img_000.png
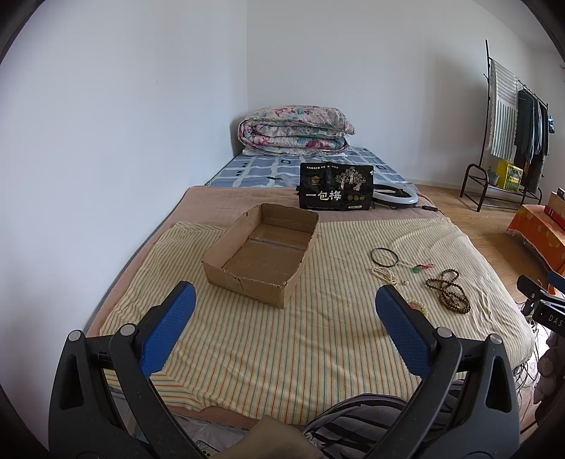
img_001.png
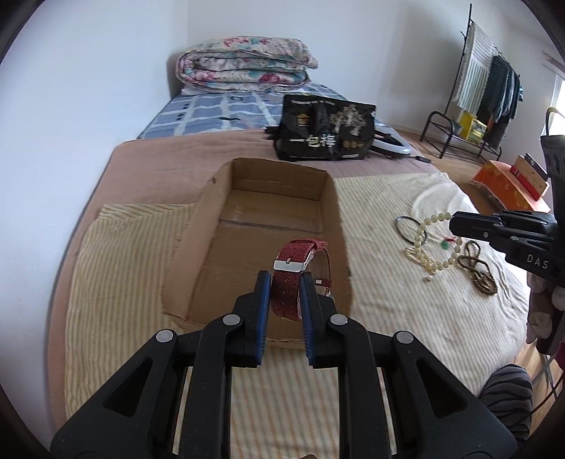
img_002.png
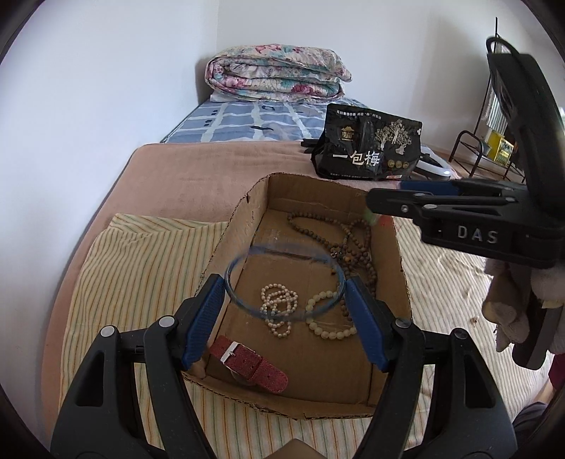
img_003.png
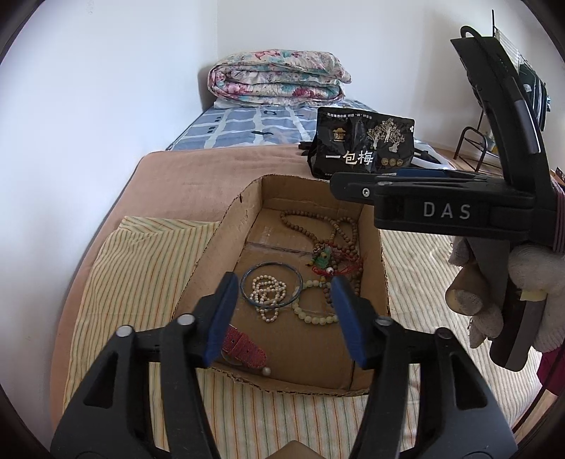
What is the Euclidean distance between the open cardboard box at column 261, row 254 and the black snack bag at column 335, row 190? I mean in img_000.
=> 12.7 inches
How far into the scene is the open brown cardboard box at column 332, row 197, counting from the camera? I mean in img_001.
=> 12.0 inches
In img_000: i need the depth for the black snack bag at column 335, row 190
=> 25.9 inches
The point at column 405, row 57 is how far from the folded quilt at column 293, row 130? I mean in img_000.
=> 53.4 inches
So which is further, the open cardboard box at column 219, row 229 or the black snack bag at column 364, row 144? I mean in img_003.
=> the black snack bag
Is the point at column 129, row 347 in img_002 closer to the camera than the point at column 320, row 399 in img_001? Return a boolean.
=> true
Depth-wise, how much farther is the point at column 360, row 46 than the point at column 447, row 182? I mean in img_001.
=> 28.4 inches
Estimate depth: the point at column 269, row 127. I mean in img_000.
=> 50.2 inches
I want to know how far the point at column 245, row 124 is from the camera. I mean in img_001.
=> 24.4 inches
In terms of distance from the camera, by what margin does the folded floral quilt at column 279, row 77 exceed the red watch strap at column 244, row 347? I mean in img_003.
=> 30.9 inches
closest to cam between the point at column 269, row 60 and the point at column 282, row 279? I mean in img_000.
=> the point at column 282, row 279
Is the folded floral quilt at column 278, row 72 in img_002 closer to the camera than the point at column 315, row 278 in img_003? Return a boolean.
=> false
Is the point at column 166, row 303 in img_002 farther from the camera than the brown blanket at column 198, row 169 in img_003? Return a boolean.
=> false
